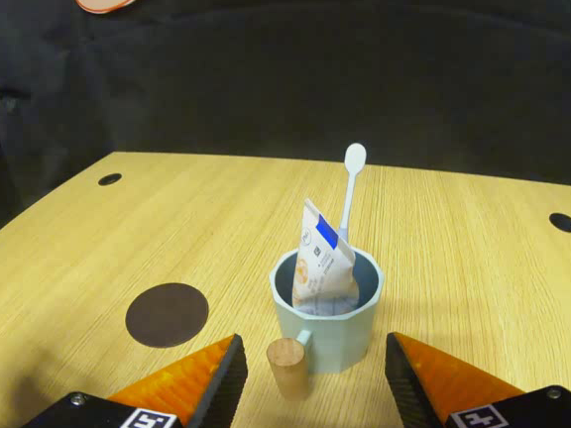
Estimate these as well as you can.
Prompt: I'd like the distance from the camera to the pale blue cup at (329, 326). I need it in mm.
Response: roughly 165mm

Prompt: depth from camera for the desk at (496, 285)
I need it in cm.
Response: roughly 25.9cm

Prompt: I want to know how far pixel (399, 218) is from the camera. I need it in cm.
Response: roughly 37.3cm

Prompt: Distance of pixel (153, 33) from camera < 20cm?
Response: no

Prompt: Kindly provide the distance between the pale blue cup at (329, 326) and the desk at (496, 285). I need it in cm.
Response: roughly 20.7cm

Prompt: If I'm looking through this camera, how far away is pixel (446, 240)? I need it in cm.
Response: roughly 32.8cm

